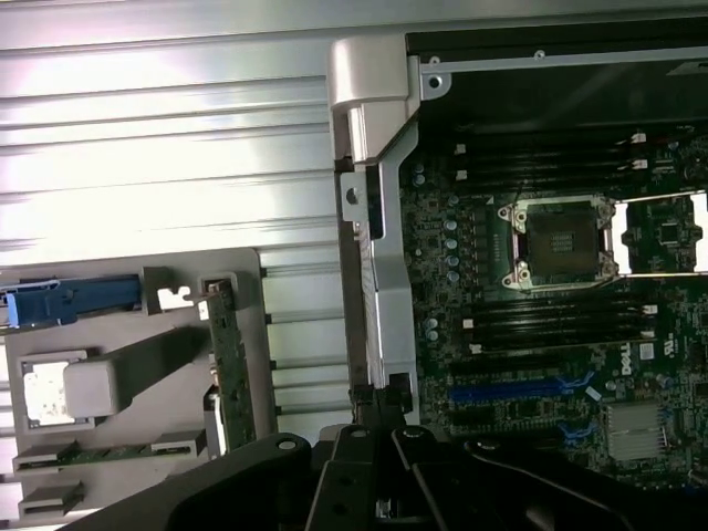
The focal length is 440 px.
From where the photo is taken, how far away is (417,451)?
10.1 cm

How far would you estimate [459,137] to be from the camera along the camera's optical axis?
1.122 ft

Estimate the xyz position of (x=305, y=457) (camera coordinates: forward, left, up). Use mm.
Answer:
(100, 11, -43)

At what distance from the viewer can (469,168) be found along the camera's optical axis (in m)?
0.347

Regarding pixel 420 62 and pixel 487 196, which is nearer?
pixel 420 62

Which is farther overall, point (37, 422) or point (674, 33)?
point (37, 422)

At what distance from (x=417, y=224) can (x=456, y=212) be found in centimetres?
3.2

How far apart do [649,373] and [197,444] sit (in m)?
0.376

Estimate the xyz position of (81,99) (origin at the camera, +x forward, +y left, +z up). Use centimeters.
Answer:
(36.5, 23.0, 14.6)

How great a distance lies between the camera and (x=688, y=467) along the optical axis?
361mm

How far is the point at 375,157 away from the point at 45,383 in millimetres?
326

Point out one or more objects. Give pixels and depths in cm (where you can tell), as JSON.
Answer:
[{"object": "open processor socket", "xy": [558, 245], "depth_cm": 35.2}, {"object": "gpu", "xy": [230, 366], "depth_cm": 31.1}, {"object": "holder", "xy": [133, 487]}, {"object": "case wall", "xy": [382, 276], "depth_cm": 20.9}]

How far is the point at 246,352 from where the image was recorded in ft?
1.208

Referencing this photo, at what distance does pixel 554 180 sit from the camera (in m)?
0.351

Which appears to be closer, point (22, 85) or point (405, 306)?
point (405, 306)

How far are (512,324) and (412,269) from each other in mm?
94

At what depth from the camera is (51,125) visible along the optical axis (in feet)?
1.199

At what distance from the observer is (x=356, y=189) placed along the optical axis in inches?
8.57
